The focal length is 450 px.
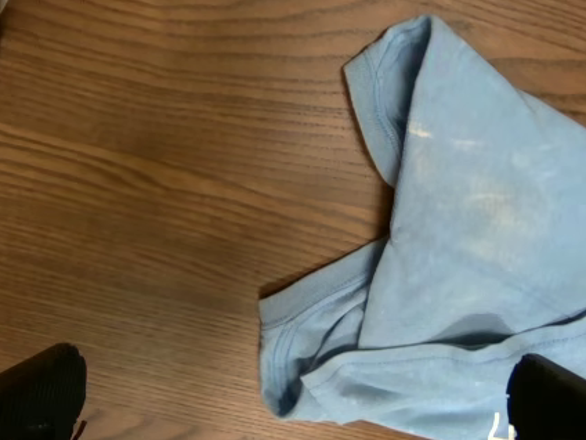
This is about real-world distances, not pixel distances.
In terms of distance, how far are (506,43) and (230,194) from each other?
181mm

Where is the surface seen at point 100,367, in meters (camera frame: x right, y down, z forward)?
(-0.119, 0.091, 0.281)

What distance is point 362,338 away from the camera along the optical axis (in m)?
0.27

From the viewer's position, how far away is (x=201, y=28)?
0.794 ft

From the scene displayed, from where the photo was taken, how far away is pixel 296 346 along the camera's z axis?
27.3 centimetres

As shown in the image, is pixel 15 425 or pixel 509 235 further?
pixel 509 235

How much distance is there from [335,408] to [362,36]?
215 millimetres

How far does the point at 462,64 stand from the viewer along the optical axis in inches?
8.88

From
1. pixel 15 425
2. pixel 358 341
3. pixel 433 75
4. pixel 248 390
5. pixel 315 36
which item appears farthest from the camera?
pixel 248 390

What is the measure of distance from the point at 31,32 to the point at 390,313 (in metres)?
0.25

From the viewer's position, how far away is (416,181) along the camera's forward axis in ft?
0.78

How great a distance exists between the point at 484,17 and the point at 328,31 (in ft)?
0.29

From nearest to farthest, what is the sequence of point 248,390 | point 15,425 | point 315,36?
point 15,425, point 315,36, point 248,390

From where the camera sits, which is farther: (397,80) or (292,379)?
(292,379)

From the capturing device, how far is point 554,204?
0.25 metres

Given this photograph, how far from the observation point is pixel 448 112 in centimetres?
23.2

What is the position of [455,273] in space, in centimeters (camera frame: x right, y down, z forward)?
(9.2, 3.0, 25.4)

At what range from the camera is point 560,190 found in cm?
24.9

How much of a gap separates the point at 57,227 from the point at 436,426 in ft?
0.87

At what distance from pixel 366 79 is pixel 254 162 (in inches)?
3.08

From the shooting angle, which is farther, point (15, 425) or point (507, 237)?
point (507, 237)

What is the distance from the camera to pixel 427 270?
0.25 m

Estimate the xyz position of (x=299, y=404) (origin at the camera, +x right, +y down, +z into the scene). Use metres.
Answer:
(0.004, 0.107, 0.263)
